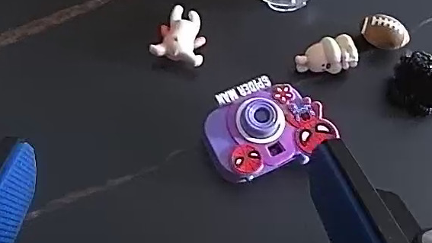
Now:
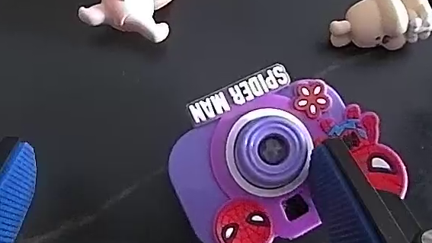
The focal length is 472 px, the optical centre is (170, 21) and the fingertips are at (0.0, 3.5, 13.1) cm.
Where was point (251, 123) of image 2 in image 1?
[250, 103]
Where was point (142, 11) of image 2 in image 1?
[187, 48]
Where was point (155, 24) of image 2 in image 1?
[195, 56]
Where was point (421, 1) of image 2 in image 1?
[349, 44]
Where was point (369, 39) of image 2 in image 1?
[318, 66]
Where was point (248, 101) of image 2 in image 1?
[248, 94]
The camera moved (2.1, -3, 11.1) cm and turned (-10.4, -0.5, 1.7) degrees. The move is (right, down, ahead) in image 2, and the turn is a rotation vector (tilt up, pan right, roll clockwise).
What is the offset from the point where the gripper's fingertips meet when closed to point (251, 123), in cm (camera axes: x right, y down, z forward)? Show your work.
Same point in image 1: (250, 103)
Lens distortion: small
Corrected for the turn = (250, 103) rotated by (10.4, 0.5, -1.7) degrees = (254, 14)
Shift in y = 14 - 123 = -109 px
Pixels from centre = 14 - 21 = -7 px
Depth = (focal length * move down - pixels from centre * move ahead) / shift = (472 * (-3) - (-7) * 11.1) / (-109) = (-1416 - (-77.7)) / (-109) = -1338.3 / (-109) = 12.3 cm
Right of the camera = (x - centre x) * depth / focal length = (251 - 170) * 12.3 / 472 = 2.1 cm
Down from the camera = (y - centre y) * depth / focal length = (123 - 21) * 12.3 / 472 = 2.7 cm
Offset = (right, down, depth) - fingertips = (2.1, 2.7, 12.3) - (0.0, 3.5, 13.1) = (2.1, -0.8, -0.8) cm
Would closing now pinch that exact spot? maybe
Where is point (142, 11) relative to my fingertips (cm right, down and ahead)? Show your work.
Same point in image 1: (187, 48)
Lens distortion: small
Corrected for the turn = (187, 48) rotated by (10.4, 0.5, -1.7) degrees = (191, -39)
Shift in y = -39 - 11 = -50 px
Pixels from centre = -39 - 21 = -60 px
Depth = (focal length * move down - pixels from centre * move ahead) / shift = (472 * (-3) - (-60) * 11.1) / (-50) = (-1416 - (-666)) / (-50) = -750 / (-50) = 15.0 cm
Right of the camera = (x - centre x) * depth / focal length = (142 - 170) * 15.0 / 472 = -0.9 cm
Down from the camera = (y - centre y) * depth / focal length = (11 - 21) * 15.0 / 472 = -0.3 cm
Offset = (right, down, depth) - fingertips = (-0.9, -0.3, 15.0) - (0.0, 3.5, 13.1) = (-0.9, -3.8, 1.9) cm
Would closing now pinch that exact spot? no
